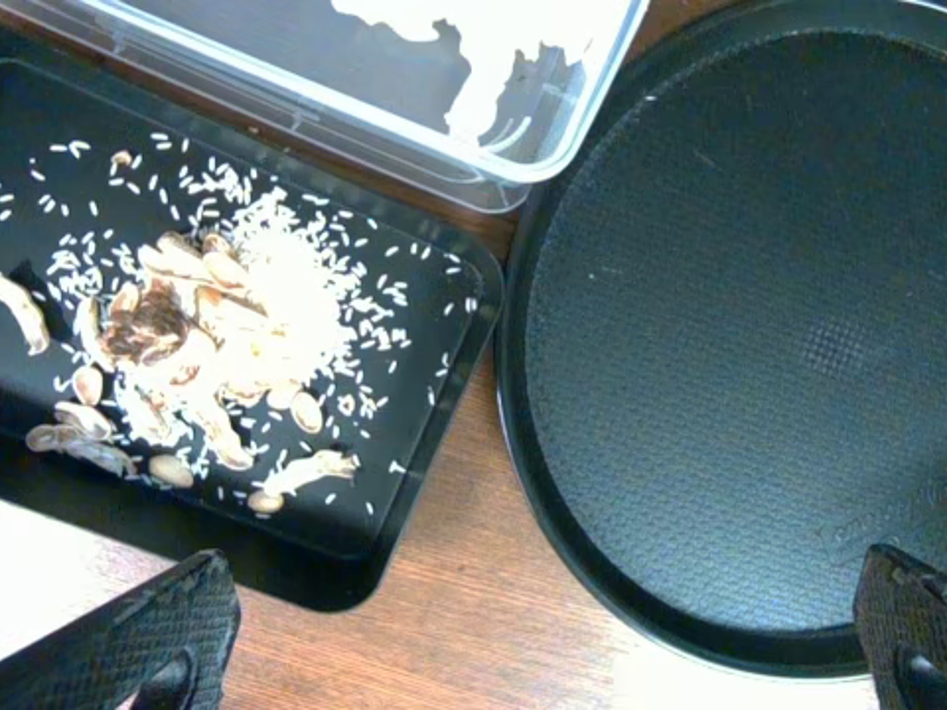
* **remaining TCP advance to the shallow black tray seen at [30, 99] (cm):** 24.0
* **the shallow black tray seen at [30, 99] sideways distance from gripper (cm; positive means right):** -23.9
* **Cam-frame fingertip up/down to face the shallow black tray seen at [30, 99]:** up
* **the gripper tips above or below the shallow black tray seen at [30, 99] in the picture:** below
